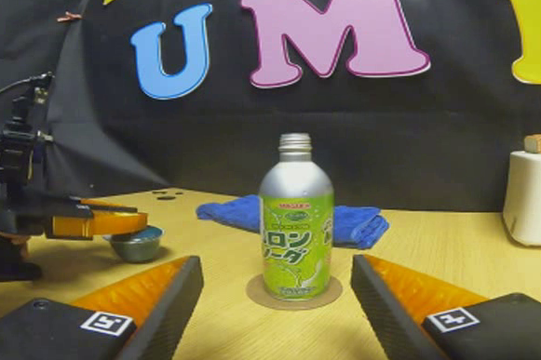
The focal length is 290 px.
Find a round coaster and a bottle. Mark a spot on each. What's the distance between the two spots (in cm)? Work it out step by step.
Round coaster: pixel (257, 291), depth ≈ 29.6 cm
Bottle: pixel (294, 189), depth ≈ 25.1 cm
Offset in the image plane ≈ 14.4 cm
Depth offset = 29.6 - 25.1 = 4.5 cm
Distance = √(offset in the image plane² + depth offset²) = √(14.4² + 4.5²) = 15.1 cm
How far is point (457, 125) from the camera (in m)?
0.486
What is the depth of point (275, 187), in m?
0.255
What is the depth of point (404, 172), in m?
0.561
